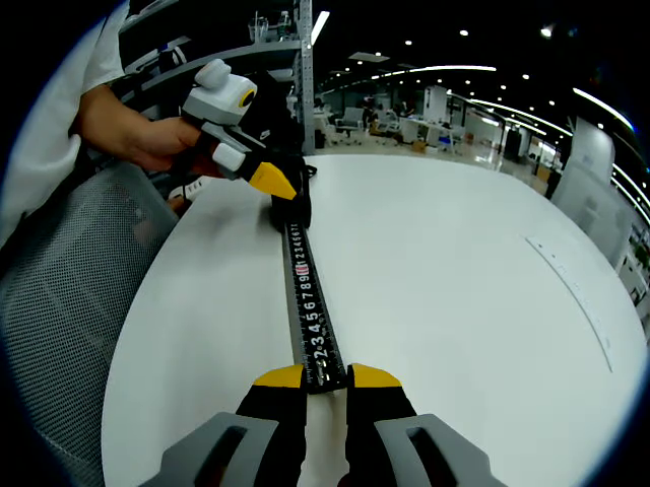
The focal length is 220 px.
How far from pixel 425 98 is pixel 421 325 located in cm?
618.1

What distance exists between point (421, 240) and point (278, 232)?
0.17 metres

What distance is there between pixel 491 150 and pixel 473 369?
5.97 metres

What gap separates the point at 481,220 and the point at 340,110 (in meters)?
5.64

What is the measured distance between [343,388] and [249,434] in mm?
65

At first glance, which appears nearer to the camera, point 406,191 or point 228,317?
point 228,317

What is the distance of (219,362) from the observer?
128 mm

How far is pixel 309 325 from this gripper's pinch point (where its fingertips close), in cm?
2.5

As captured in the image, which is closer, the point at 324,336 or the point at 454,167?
the point at 324,336

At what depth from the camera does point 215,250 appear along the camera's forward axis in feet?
0.75

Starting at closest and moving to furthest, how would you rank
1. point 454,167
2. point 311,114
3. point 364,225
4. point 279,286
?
point 279,286 < point 364,225 < point 454,167 < point 311,114

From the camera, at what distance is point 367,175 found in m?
0.40

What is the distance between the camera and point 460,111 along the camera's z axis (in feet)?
12.41

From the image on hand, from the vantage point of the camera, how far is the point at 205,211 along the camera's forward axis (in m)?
0.31

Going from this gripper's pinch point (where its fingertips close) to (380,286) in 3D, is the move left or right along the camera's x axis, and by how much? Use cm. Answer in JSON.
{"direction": "right", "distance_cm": 4.2}

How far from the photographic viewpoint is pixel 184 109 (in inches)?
6.44

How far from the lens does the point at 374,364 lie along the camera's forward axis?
0.431 ft

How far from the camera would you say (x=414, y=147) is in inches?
148.17

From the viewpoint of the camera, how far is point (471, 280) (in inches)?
7.31

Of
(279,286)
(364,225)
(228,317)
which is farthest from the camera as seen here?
(364,225)

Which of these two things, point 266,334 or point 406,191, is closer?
point 266,334

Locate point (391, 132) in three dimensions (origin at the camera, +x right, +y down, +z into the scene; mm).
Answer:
(1445, -2860, 4179)

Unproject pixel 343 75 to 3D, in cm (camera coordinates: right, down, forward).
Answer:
(39.6, -465.9, 404.4)

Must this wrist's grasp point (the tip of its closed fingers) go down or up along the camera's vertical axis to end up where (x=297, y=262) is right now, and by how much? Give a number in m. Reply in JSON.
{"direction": "up", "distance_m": 0.057}

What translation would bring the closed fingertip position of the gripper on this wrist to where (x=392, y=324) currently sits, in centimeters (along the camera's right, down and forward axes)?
(4.5, -1.0, 3.0)

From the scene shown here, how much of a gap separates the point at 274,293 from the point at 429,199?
0.29m

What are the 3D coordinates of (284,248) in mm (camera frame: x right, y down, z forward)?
(-47, -10, 229)
